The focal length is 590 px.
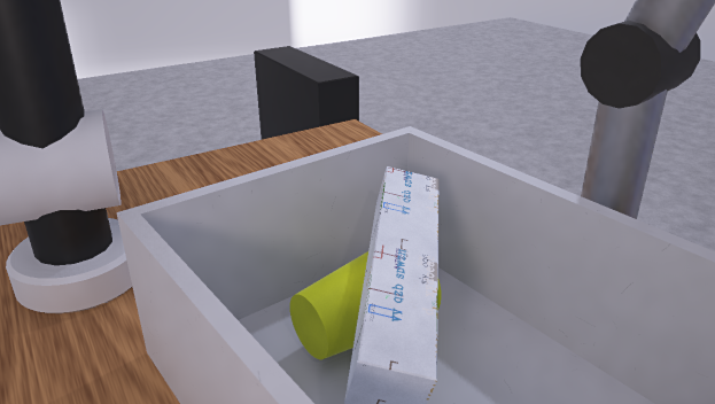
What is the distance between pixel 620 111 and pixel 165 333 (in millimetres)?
349

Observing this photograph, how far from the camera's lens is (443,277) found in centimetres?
52.3

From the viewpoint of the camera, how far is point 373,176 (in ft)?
1.663

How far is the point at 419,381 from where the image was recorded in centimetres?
30.1

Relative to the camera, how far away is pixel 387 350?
1.009ft

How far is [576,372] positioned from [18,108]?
0.444 meters

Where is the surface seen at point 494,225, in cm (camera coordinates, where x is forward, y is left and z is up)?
(46.4, -10.8, -1.9)

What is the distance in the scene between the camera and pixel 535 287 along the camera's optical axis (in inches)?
17.66

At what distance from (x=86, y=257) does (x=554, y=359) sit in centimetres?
38.1

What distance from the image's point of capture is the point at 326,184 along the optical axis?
0.477m

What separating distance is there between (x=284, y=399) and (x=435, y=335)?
107 millimetres

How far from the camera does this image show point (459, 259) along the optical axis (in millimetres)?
510

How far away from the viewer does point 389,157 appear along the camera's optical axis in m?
0.511

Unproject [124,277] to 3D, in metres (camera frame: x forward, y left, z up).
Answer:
(0.502, 0.197, -0.064)
